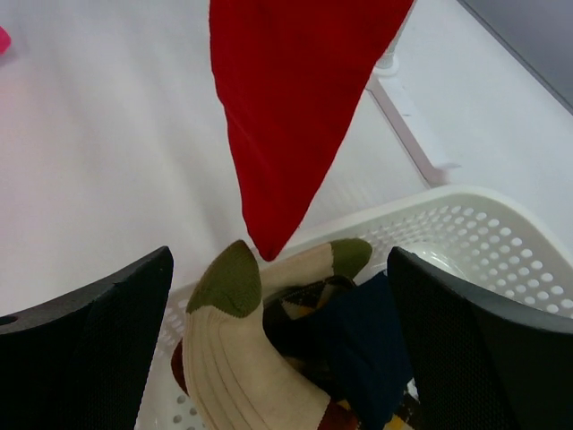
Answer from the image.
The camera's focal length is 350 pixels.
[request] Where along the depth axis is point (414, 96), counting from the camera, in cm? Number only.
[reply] 46.1
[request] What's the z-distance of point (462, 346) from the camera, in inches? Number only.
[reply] 3.5
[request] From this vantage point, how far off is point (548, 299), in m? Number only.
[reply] 0.283
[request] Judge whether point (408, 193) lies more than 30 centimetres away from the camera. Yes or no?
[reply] yes
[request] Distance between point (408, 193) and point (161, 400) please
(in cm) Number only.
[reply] 30.1
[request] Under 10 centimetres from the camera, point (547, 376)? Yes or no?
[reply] yes
